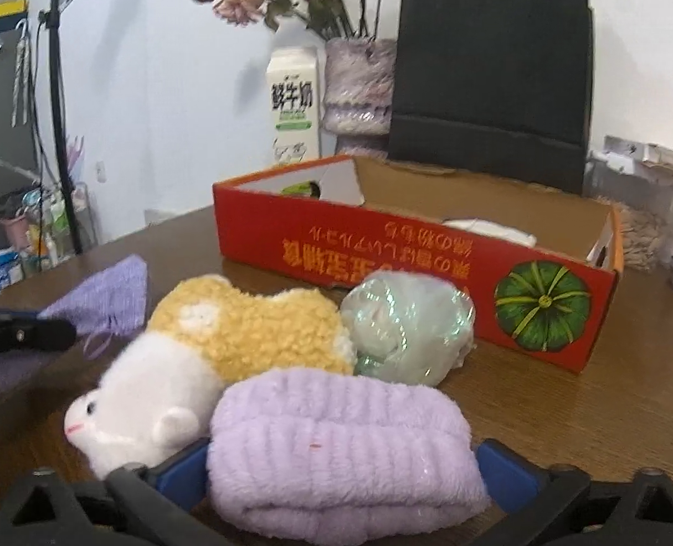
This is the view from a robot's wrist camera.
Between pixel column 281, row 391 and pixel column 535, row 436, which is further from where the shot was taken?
pixel column 535, row 436
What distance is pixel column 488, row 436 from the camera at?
It's about 17.6 cm away.
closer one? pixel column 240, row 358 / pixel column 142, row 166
Pixel column 240, row 358, I think.
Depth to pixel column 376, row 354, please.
Roughly 17.4 cm from the viewpoint.
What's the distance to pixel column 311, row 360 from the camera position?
Somewhere near 16.6 cm.
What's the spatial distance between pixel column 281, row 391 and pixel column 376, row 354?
Around 5.9 cm.
